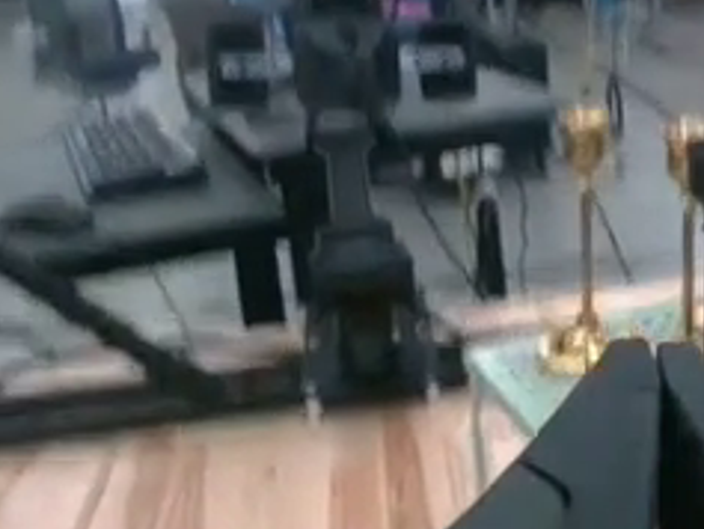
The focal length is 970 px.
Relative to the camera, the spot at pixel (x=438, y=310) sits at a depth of 105.3 centimetres.
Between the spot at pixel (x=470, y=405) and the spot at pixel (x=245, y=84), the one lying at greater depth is the spot at pixel (x=470, y=405).
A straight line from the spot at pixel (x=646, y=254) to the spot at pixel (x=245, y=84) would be 274.2 centimetres long.
